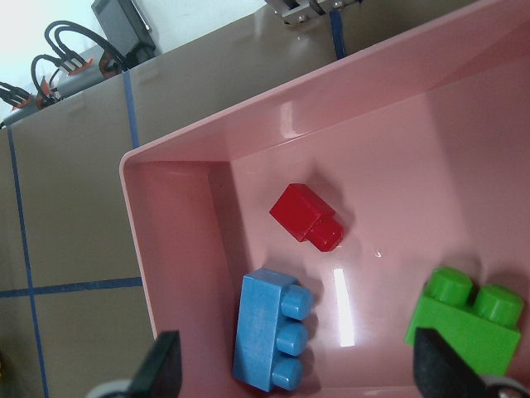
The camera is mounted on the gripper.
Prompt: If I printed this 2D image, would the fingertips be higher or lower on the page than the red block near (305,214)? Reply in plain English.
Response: In the 2D image, the fingertips appear lower than the red block near (305,214).

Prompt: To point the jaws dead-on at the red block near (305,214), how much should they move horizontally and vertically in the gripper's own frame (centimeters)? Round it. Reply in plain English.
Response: It's 2 centimetres right and 3 centimetres up.

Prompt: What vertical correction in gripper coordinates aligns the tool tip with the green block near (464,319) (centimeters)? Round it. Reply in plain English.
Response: It's 3 centimetres down in the gripper's frame.

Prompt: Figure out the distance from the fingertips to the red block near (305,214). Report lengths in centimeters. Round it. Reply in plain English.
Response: It measures 15 centimetres.

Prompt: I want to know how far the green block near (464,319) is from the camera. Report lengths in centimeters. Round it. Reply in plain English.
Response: It's roughly 26 centimetres from the lens.

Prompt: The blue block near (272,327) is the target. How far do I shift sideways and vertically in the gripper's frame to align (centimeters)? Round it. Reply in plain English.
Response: It's 1 centimetre left and 7 centimetres down.

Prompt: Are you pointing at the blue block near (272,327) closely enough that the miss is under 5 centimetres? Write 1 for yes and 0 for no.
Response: 0

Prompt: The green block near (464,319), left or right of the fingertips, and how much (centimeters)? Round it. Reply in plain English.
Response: 12 centimetres right.

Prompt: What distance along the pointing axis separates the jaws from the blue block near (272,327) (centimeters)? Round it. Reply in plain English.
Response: 16 centimetres.

